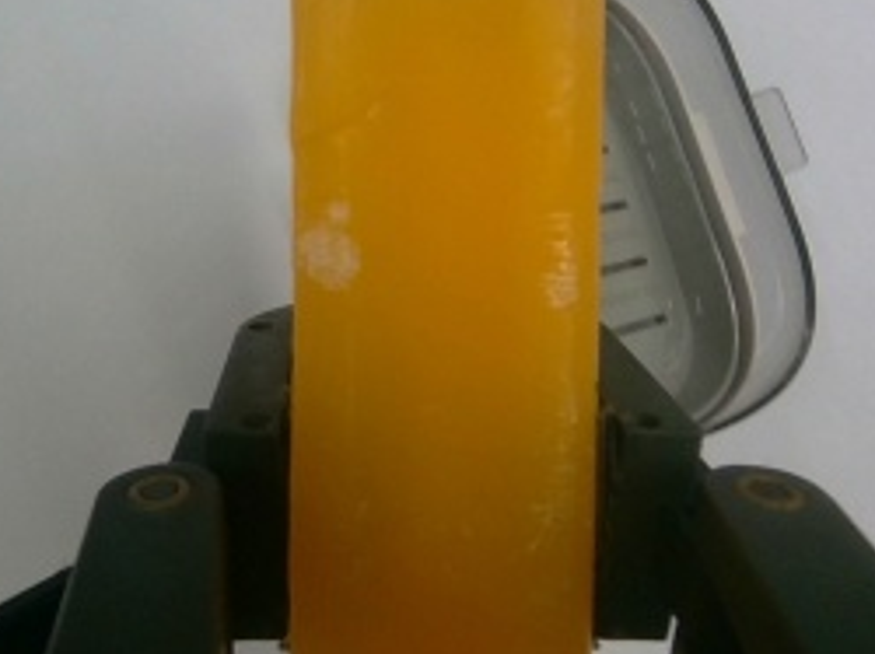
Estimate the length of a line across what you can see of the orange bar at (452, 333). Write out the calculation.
True size ≈ 3.0 cm
Edge pixels: (295, 333), (596, 333)
Size in pixels = 596 - 295 = 301 px
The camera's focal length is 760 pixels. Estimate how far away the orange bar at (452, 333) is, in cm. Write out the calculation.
Distance from the camera = focal length · true size / size in pixels = 760 · 3.0 / 301 = 7.6 cm
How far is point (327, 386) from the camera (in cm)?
7.6
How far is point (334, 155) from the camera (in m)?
0.074
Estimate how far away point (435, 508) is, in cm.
7.4
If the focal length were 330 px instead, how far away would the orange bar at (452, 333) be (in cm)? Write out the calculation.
Distance from the camera = focal length · true size / size in pixels = 330 · 3.0 / 301 = 3.3 cm
